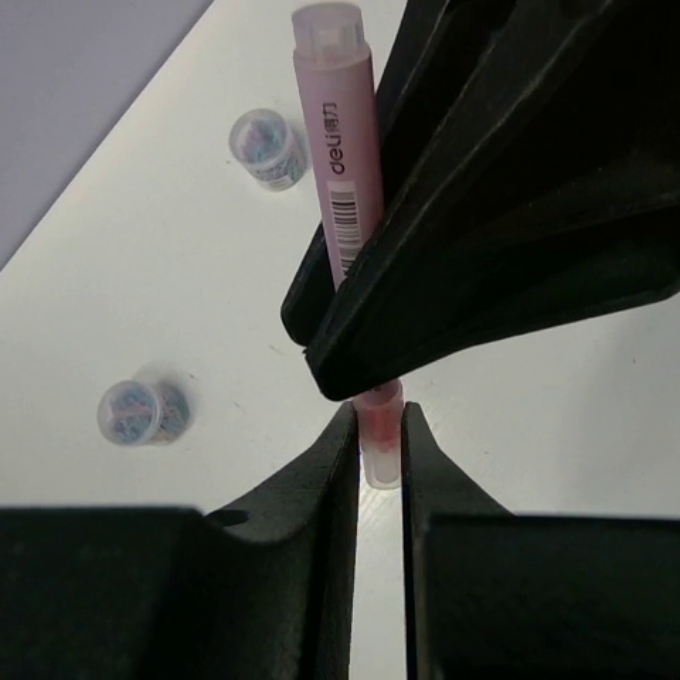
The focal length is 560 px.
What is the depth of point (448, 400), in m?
0.495
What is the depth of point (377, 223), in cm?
10.0
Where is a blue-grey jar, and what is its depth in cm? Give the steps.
Pixel: (268, 148)
Edges: (239, 119), (299, 179)
Apparent size = sqrt((299 - 239)^2 + (179 - 119)^2) = 85 px
Actual size ≈ 7.7 cm
Depth = focal length * actual size / apparent size = 560 * 7.7 / 85 = 50.7 cm
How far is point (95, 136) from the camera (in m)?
0.604
